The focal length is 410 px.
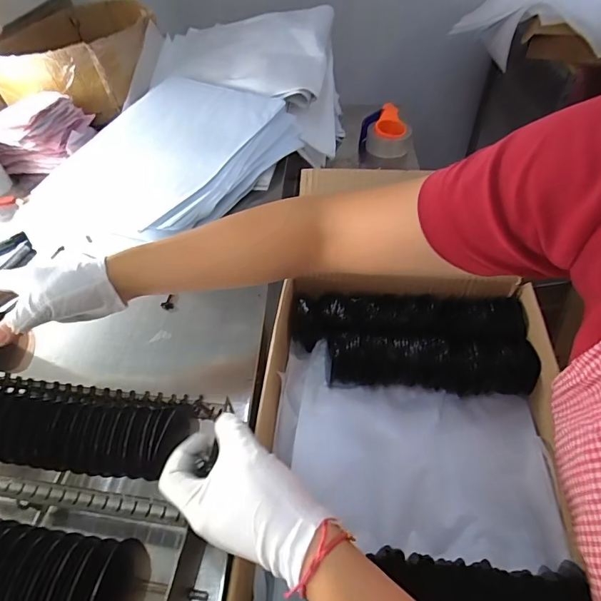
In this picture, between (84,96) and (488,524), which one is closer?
(488,524)

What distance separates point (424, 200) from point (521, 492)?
292 millimetres

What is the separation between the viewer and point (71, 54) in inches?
29.67

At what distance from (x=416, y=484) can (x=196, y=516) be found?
22.8cm

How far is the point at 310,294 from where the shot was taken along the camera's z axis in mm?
521

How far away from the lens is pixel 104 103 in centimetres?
83.9

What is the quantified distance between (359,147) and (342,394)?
760 millimetres

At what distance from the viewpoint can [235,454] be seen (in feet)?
0.882

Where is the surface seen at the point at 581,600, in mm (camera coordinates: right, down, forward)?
(211, 226, 306)

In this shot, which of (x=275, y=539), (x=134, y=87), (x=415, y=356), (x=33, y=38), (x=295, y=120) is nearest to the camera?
(x=275, y=539)

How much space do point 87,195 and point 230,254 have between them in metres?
0.426

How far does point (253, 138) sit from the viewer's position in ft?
2.341

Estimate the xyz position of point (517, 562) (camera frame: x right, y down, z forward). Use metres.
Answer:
(0.190, 0.228, 0.355)

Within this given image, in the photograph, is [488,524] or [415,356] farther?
[415,356]

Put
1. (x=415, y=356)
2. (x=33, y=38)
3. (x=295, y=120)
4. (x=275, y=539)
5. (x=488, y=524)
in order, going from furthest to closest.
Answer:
(x=33, y=38), (x=295, y=120), (x=415, y=356), (x=488, y=524), (x=275, y=539)

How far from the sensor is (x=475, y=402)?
0.459 meters

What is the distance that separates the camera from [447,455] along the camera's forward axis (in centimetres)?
40.9

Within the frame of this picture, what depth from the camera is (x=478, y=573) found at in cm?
32.6

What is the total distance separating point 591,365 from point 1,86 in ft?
3.448

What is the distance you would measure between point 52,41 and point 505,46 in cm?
121.0

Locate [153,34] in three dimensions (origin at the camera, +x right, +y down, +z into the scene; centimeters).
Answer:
(-33.0, -59.5, 90.8)

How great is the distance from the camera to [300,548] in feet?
0.775

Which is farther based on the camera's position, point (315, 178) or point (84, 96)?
point (84, 96)
